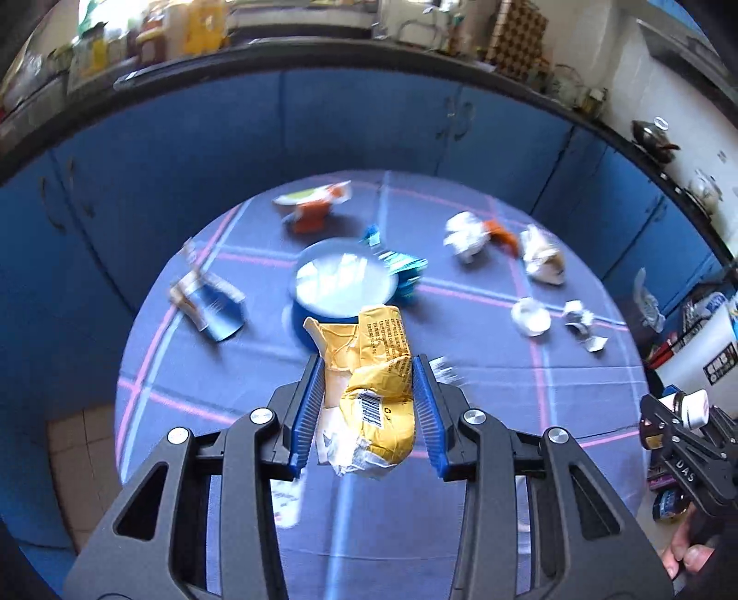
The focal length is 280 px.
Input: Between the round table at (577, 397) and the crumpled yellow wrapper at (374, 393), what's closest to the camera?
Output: crumpled yellow wrapper
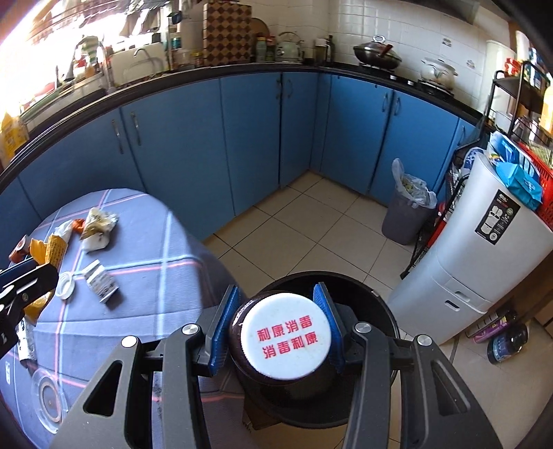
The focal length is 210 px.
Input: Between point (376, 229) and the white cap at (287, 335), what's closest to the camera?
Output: white cap at (287, 335)
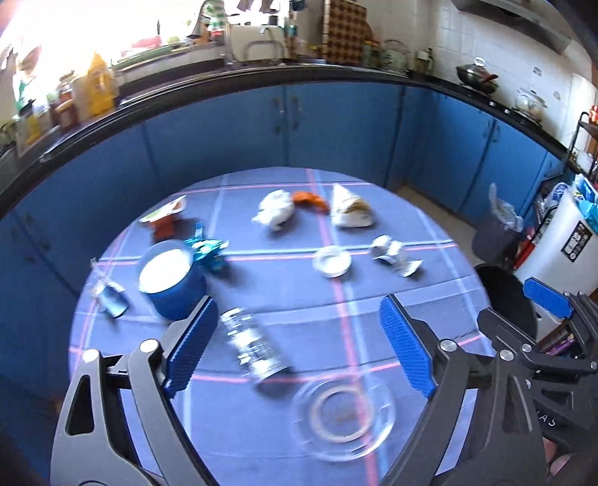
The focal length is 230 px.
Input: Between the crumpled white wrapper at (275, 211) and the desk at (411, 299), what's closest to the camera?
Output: desk
